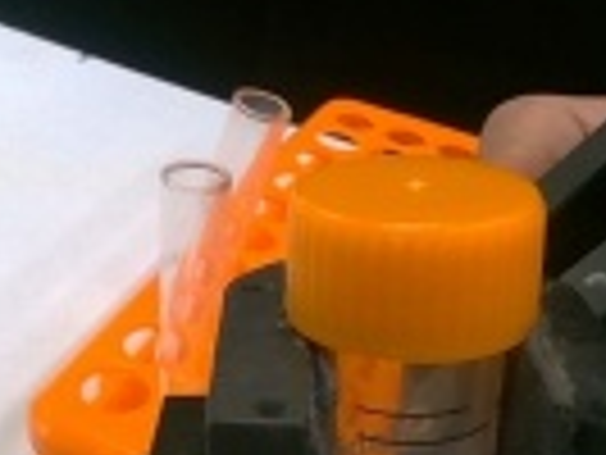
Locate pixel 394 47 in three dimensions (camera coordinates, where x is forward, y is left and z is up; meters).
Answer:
(1.111, -0.099, 0.194)

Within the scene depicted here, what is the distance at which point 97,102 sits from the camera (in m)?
0.50

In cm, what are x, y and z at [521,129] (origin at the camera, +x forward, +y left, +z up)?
(18.4, -4.0, 1.7)

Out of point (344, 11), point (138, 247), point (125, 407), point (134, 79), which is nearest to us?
point (125, 407)

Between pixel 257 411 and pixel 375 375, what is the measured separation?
14 mm

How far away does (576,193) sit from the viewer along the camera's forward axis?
0.15 meters

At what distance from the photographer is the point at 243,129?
0.932 ft

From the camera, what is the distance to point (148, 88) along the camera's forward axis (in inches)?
20.58

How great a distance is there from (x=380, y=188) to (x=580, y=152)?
0.235 feet

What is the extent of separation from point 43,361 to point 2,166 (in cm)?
13.3

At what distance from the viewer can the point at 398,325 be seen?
0.09m

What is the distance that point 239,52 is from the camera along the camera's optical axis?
1.21 meters

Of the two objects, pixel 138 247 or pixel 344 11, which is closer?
pixel 138 247

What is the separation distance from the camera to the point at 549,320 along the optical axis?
94mm

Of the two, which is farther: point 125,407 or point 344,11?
point 344,11

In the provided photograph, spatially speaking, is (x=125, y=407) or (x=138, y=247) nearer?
(x=125, y=407)

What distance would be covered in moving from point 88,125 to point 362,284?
15.99 inches

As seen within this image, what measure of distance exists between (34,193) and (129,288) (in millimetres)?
76

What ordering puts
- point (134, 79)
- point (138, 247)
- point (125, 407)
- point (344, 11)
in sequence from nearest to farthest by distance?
point (125, 407) → point (138, 247) → point (134, 79) → point (344, 11)

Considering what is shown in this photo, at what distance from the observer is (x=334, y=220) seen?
88mm

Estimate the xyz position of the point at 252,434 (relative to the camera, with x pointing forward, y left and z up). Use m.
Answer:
(0.078, 0.004, -0.017)

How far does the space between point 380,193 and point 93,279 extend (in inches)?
11.52

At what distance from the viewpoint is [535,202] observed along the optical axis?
9.0cm
